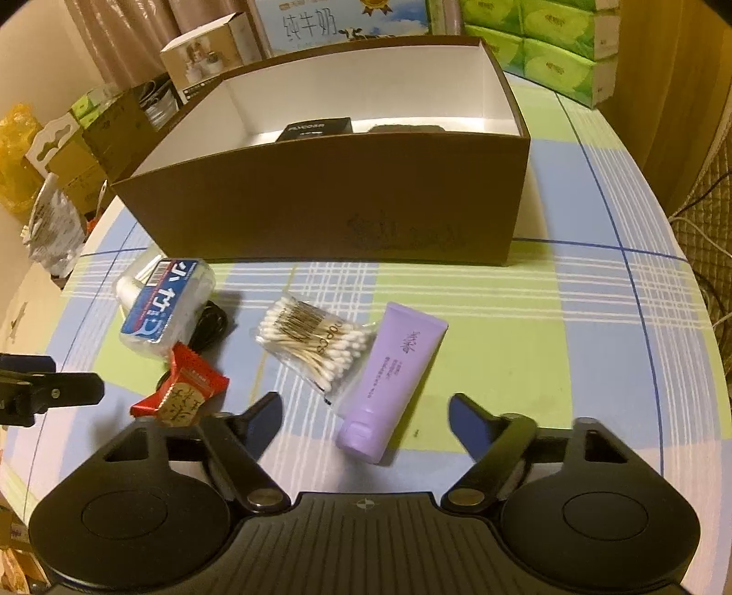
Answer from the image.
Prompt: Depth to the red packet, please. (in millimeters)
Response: 210 mm

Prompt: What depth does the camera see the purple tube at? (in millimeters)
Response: 202 mm

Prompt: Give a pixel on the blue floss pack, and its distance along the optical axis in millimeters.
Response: (x=160, y=306), 225 mm

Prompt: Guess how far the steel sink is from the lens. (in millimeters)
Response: I don't see a steel sink.

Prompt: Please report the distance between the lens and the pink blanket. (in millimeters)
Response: No pink blanket in view, so I can't say.

